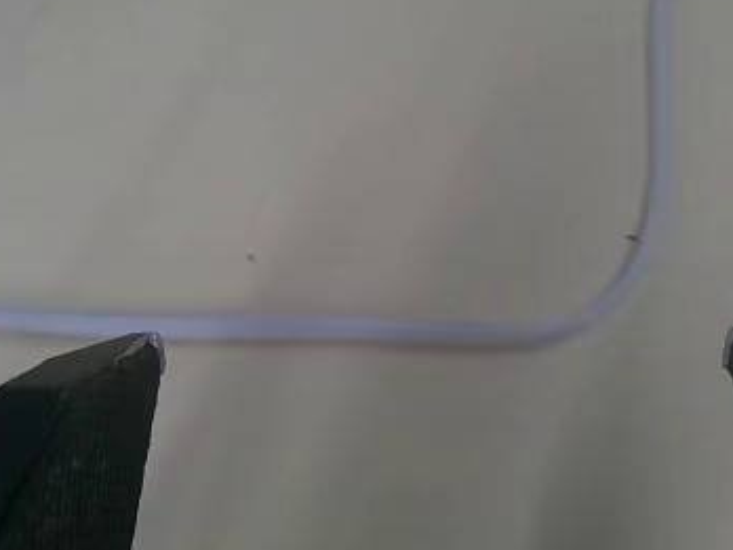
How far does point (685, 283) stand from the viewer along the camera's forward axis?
180 millimetres

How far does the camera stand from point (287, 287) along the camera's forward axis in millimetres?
196

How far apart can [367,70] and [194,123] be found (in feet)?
0.154

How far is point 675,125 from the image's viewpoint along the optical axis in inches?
7.73

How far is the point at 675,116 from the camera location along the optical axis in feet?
0.647

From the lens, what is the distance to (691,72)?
0.201 meters

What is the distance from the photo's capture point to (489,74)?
210 millimetres

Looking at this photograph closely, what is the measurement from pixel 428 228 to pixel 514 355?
1.46 inches

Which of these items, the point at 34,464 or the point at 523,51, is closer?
the point at 34,464

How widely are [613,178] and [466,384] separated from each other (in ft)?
0.201

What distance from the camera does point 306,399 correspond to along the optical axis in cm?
18.2

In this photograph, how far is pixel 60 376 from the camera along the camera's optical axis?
7.9 cm

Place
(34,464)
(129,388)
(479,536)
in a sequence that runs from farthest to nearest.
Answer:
(479,536)
(129,388)
(34,464)

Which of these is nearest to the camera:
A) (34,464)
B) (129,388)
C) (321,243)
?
(34,464)

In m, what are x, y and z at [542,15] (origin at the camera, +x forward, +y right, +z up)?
(0.213, 0.045, 0.067)

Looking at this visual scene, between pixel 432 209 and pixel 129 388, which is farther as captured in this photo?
pixel 432 209

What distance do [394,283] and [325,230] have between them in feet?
0.073

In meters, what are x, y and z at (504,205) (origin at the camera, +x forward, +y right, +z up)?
(0.195, 0.032, 0.016)

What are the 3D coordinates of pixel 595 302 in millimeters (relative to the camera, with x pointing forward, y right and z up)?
(182, 50, -6)

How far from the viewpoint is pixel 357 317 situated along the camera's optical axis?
190 millimetres

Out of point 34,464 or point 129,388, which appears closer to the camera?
point 34,464

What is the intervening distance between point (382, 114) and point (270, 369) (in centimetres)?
7.1
